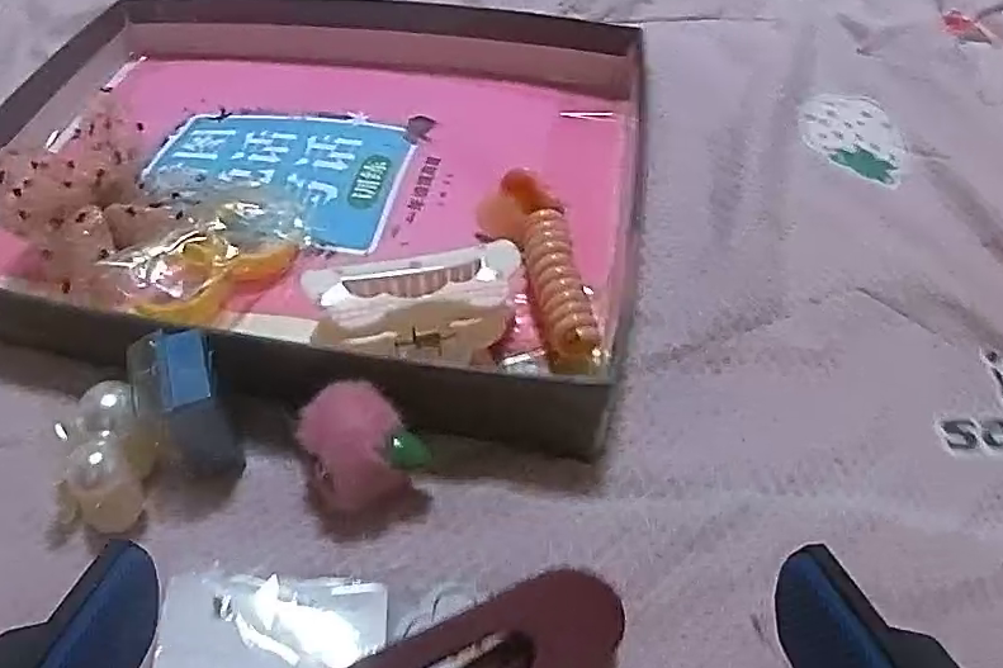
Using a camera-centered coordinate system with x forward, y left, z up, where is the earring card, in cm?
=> (19.5, 5.2, -8.0)
